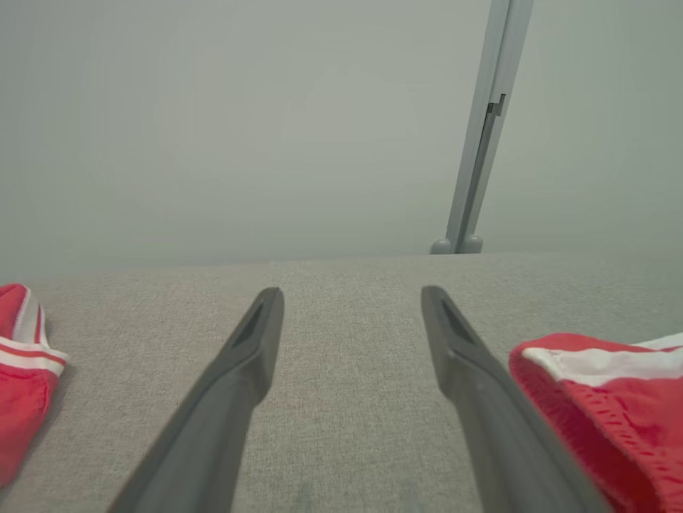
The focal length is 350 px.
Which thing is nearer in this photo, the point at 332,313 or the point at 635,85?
the point at 332,313

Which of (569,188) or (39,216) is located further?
(569,188)

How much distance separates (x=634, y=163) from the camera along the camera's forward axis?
654mm

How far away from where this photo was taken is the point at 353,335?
25.3cm

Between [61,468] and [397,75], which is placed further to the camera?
[397,75]

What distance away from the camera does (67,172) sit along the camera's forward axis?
0.555m

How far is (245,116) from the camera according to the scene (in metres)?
0.546

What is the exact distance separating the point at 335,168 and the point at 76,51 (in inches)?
15.28

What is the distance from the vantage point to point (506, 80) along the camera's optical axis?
0.566 meters

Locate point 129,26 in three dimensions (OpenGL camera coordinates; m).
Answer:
(-0.280, 0.305, -0.475)

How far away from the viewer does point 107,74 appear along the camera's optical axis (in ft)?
1.638

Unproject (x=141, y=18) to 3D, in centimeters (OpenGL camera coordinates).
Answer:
(-26.2, 31.3, -47.3)

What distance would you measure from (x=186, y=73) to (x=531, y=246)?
2.331 ft

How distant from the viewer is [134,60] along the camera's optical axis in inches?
19.48

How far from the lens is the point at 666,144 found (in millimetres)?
638

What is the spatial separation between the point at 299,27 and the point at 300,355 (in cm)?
46.8

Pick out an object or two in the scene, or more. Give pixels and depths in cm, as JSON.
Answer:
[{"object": "grey post", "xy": [480, 142], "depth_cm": 61.4}]

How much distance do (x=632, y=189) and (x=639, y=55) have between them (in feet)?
0.845
